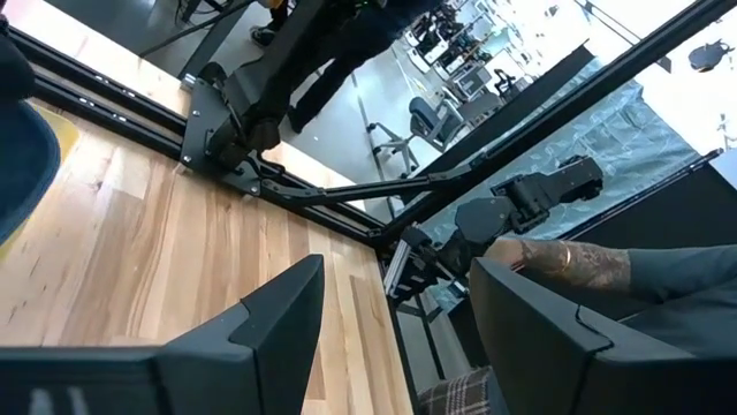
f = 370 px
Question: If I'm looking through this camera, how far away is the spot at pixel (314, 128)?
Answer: The depth is 308.7 centimeters.

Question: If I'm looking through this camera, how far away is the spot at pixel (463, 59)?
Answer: The depth is 465.6 centimeters.

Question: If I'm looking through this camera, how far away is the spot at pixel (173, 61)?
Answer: The depth is 206.7 centimeters.

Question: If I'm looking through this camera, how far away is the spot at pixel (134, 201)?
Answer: The depth is 44.9 centimeters.

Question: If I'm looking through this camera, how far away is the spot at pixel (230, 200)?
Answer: The depth is 57.7 centimeters.

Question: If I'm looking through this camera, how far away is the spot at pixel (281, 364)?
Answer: The depth is 6.6 centimeters.

